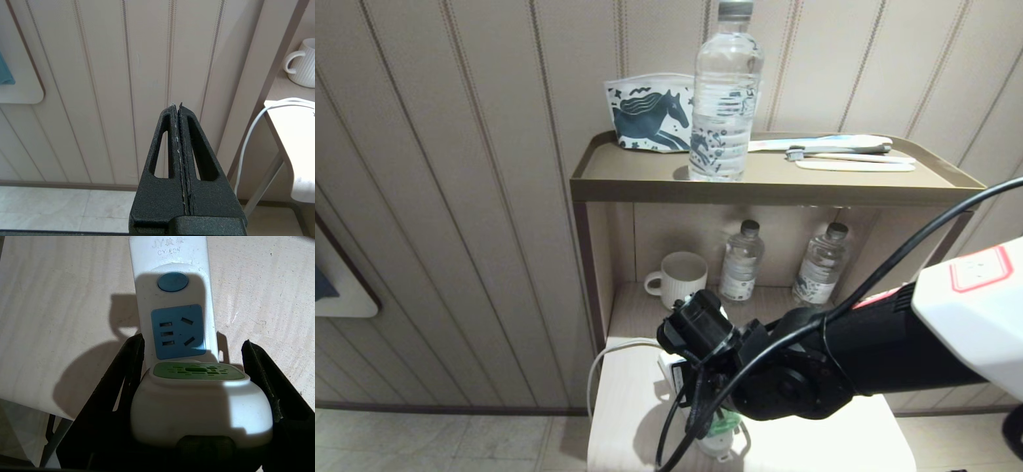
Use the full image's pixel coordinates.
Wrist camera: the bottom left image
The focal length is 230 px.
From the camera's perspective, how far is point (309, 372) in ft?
0.53

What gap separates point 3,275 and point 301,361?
0.25m

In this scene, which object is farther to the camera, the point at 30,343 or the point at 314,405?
the point at 30,343

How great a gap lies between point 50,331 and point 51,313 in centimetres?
1.5

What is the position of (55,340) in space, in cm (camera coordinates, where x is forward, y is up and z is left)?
(19.3, 1.1, 8.4)

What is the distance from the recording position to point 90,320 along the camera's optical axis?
7.39 inches

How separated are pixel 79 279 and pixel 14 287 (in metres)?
0.06

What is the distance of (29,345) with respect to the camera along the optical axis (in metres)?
0.20

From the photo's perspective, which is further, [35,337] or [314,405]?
[35,337]

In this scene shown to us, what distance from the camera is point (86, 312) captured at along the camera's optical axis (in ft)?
0.61

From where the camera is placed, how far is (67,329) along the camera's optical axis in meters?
0.19

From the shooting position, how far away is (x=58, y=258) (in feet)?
0.60

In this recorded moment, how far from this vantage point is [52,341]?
19.3 cm

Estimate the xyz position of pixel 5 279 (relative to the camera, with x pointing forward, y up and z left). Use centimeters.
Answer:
(19.4, 6.1, 12.4)

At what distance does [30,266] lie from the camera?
0.19 meters

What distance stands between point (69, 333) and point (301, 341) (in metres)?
0.18
